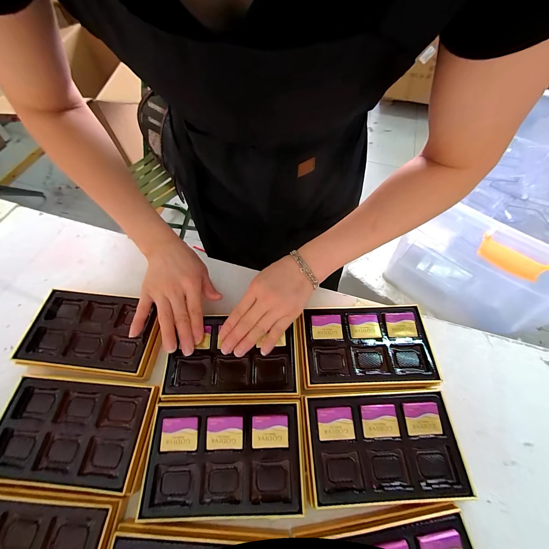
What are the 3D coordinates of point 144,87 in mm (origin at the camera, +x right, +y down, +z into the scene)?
(-514, -737, 995)

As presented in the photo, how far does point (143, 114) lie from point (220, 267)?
1.02m

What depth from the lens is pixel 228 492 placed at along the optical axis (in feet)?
0.84

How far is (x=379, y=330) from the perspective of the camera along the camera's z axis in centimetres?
33.5

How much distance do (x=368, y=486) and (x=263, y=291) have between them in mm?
231

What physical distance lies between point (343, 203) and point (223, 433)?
0.39 metres

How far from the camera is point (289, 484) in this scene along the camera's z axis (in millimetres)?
259

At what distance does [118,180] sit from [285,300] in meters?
0.27

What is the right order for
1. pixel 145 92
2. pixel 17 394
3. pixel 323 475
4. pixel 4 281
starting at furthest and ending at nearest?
pixel 145 92 > pixel 4 281 > pixel 17 394 > pixel 323 475

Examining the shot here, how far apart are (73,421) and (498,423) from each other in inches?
19.74

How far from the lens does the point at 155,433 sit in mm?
276

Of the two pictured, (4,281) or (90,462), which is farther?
(4,281)

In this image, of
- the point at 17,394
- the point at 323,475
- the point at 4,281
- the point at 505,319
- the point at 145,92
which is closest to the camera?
the point at 323,475

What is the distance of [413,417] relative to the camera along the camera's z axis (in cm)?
28.4

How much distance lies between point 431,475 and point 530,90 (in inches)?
14.06

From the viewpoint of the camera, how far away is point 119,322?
340mm

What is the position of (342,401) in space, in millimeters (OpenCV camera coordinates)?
(79, 148, 293)

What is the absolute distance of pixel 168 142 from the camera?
1.01 metres

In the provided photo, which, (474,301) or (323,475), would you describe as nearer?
(323,475)

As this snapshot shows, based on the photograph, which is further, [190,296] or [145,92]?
[145,92]

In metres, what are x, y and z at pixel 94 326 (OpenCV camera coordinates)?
(-0.240, 0.070, 0.337)

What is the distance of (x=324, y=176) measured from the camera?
0.41 meters

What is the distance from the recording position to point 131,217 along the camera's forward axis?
0.34 metres
